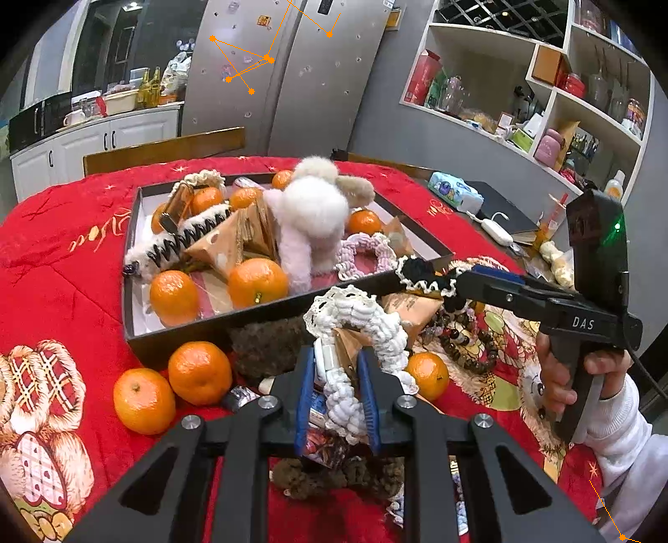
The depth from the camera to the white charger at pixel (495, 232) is 0.510 m.
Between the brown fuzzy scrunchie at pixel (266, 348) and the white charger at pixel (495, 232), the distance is 0.582 m.
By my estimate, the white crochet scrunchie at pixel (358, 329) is 0.136 m from the camera.
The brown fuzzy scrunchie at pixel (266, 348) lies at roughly 0.138 m from the camera.
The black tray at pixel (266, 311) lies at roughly 0.150 m from the camera.
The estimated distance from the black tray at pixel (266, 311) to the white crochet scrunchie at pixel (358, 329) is 0.056 m.
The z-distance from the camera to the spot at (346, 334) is 0.129 m.
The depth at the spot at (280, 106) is 0.974 m.
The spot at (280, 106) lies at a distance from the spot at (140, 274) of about 1.194 m.
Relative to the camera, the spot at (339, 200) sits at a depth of 0.199 m.
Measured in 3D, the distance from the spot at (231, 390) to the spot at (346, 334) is 0.078 m.
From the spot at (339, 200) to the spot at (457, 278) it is 0.110 m.
